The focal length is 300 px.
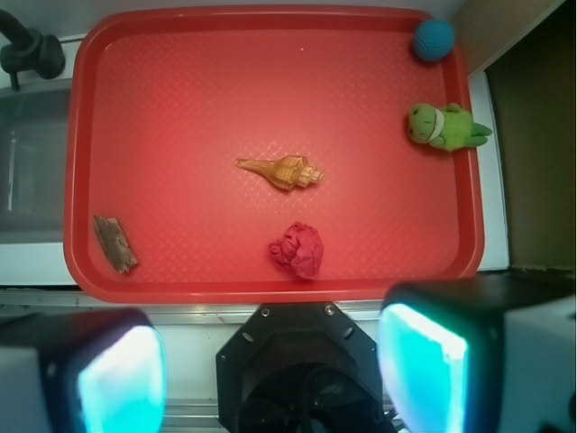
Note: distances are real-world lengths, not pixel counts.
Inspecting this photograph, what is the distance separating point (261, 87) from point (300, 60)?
53mm

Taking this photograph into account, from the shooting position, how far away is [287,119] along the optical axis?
0.317 metres

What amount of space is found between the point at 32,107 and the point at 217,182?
0.793 feet

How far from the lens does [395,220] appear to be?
1.013 feet

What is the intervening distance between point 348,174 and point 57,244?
0.322 m

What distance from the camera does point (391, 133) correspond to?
31.8 cm

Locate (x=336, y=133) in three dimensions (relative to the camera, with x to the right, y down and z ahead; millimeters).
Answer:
(67, -93, 316)

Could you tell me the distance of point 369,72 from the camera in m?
0.324

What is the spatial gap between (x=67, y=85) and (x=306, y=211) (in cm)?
31.0

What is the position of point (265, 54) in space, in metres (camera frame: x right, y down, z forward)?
(-0.010, -0.184, 0.324)

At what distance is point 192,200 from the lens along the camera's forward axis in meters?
0.308

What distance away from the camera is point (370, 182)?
312 millimetres

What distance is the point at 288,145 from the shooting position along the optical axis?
31.4 cm

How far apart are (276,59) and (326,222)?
18.7 centimetres

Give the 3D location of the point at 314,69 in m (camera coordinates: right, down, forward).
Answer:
(0.044, -0.166, 0.323)

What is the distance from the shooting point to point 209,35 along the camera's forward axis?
1.066 ft

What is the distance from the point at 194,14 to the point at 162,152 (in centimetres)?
15.6

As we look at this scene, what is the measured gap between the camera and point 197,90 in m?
0.319
